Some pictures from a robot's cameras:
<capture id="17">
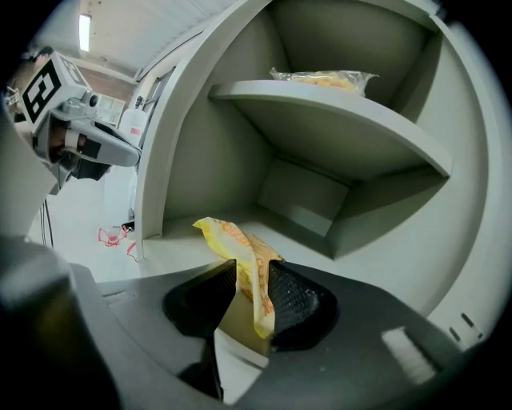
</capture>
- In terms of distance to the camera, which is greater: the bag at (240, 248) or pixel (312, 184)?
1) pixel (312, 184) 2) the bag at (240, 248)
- 1) pixel (312, 184)
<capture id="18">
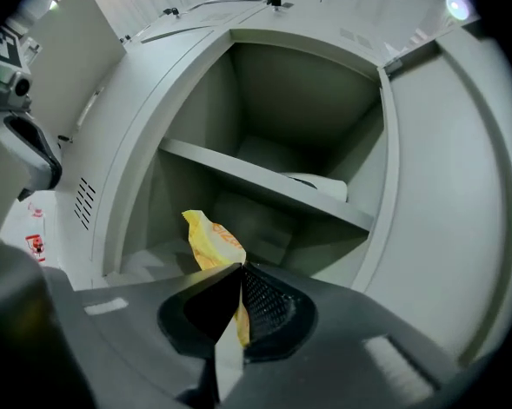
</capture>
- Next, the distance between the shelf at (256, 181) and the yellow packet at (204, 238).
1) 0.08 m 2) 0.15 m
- 1) 0.08 m
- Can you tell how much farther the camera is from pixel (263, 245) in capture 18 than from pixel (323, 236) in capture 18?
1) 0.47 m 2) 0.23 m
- 2) 0.23 m
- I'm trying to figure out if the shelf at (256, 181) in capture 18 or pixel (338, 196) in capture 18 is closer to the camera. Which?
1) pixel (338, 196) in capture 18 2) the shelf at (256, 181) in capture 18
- 2) the shelf at (256, 181) in capture 18
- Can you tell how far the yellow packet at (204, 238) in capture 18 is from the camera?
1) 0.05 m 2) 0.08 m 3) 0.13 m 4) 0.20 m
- 3) 0.13 m
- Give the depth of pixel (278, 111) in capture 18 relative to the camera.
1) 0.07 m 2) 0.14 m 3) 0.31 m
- 3) 0.31 m
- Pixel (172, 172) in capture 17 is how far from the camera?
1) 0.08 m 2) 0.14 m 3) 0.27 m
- 2) 0.14 m
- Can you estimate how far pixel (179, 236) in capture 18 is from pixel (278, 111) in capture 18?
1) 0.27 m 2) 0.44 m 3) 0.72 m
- 2) 0.44 m
